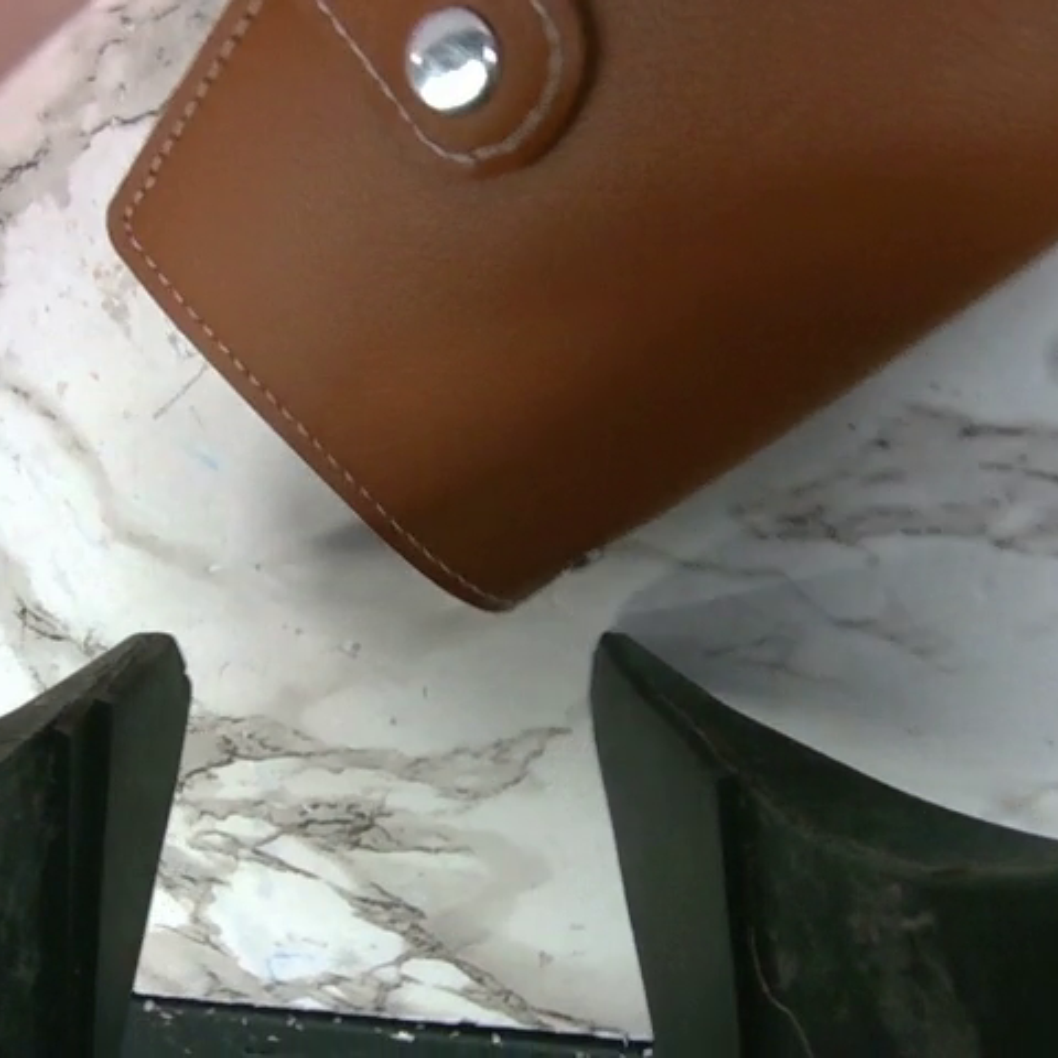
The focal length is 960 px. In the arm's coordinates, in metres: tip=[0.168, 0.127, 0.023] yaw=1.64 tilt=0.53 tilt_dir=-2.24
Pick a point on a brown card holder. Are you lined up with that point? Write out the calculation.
Brown card holder: at (534, 296)
Where the gripper would land: (424, 607)
Gap right in the image ≈ 0.023 m
Gap up in the image ≈ 0.061 m
Image right, in the arm's axes = (cos(yaw), sin(yaw)) = (cos(1.64), sin(1.64)) = (-0.069, 0.998)
Image up, in the arm's axes = (-sin(yaw), cos(yaw)) = (-0.998, -0.069)
Move = gap right × image right + gap up × image up = 0.023 × (-0.069, 0.998) + 0.061 × (-0.998, -0.069) = (-0.062, 0.019) m
Goal = tip + move = (0.168, 0.127) + (-0.062, 0.019) = (0.106, 0.146) m
Length of the move = √((-0.062)² + 0.019²) = 0.065 m
Lined up (within 0.02 m)? 0.065 ≥ 0.02, so no
